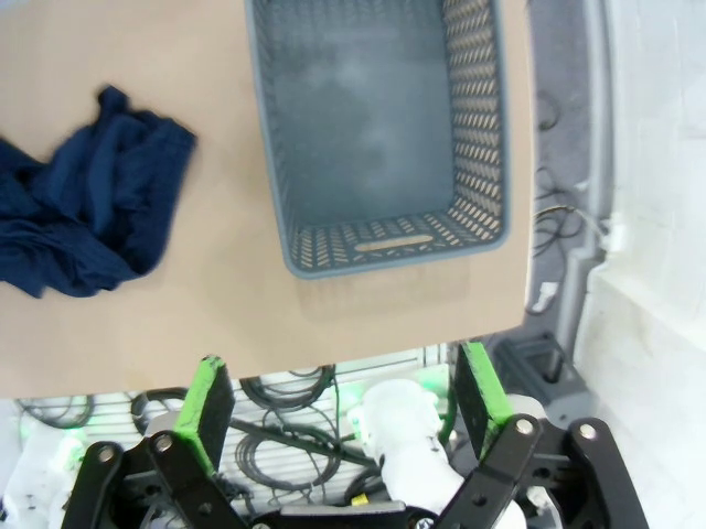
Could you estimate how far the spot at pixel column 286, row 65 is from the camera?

Its depth is about 39.9 centimeters.

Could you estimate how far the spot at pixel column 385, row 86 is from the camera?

Its depth is about 42.4 centimeters.

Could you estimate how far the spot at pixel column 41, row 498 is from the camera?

Its depth is about 56.9 centimeters.

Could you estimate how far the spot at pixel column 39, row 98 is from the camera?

Its depth is about 35.4 centimeters.

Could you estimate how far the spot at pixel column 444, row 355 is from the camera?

Its depth is about 77.2 centimeters.

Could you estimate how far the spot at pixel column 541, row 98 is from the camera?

Its depth is about 133.5 centimeters.

